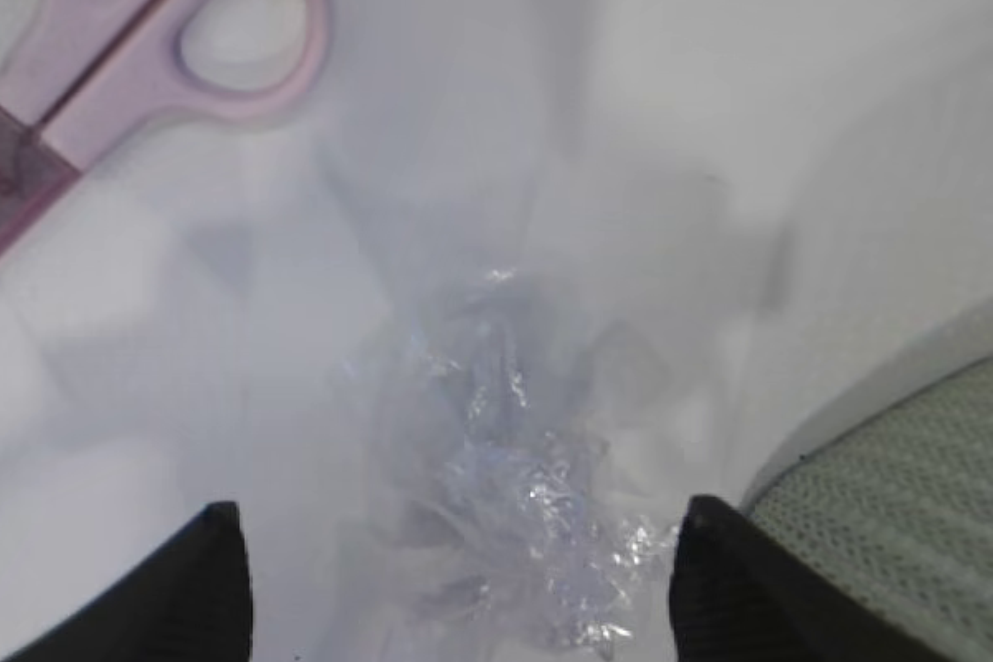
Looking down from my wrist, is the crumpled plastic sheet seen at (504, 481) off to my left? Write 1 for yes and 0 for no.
0
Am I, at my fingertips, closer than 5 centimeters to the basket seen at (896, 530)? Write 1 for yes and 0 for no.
0
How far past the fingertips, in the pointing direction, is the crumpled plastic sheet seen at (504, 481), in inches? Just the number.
2.4
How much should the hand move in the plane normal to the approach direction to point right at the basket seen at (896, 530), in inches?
right: 3.8 and down: 1.5
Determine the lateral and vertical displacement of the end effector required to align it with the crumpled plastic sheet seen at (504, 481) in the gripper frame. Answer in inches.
right: 0.5 and down: 1.3
